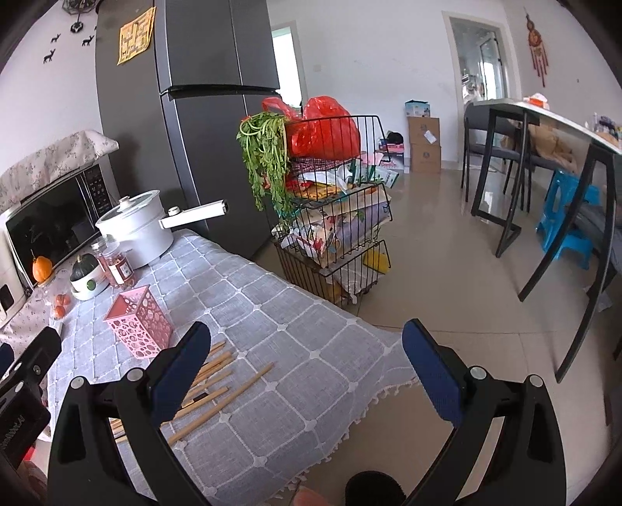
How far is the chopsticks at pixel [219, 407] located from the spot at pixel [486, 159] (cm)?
160 cm
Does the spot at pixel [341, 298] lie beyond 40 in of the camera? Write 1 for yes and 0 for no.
0
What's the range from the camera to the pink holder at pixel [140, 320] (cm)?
28 cm
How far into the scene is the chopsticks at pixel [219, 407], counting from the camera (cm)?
23 cm
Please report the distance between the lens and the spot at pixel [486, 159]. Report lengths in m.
1.03 m
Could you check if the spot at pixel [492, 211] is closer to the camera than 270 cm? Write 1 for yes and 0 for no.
1
